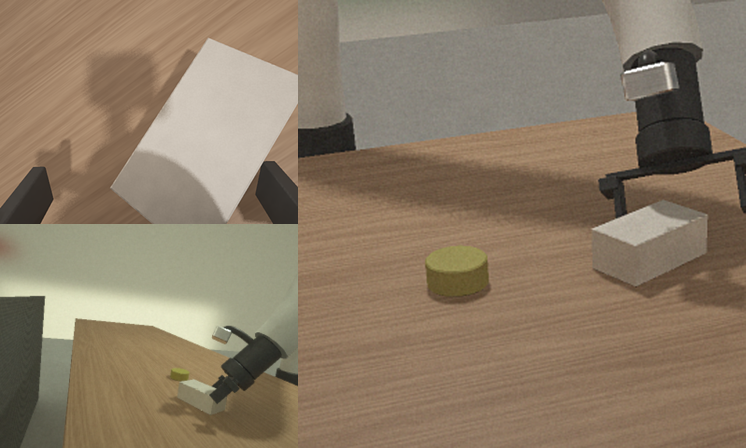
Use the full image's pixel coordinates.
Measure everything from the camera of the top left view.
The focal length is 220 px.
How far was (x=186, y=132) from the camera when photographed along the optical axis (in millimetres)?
101

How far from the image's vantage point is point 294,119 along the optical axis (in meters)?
0.12

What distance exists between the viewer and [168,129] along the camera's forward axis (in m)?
0.10

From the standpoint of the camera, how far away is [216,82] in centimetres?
10.3

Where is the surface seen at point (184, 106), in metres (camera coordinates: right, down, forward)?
(0.017, -0.003, 0.104)

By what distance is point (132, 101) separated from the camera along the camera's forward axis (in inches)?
6.03

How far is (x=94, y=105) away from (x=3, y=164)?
3.34 inches

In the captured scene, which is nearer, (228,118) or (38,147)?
(228,118)

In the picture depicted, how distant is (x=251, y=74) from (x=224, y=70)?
0.01m

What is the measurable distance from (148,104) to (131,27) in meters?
0.07

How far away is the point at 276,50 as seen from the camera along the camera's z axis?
137 mm

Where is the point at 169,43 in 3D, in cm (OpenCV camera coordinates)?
(1.5, -4.9, 15.8)

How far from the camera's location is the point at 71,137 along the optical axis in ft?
0.52

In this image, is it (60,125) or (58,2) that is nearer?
(60,125)

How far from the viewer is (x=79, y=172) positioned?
0.15 metres

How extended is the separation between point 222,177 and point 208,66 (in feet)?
0.17

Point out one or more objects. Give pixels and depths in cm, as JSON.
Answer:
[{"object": "block", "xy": [208, 138], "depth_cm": 9.7}]
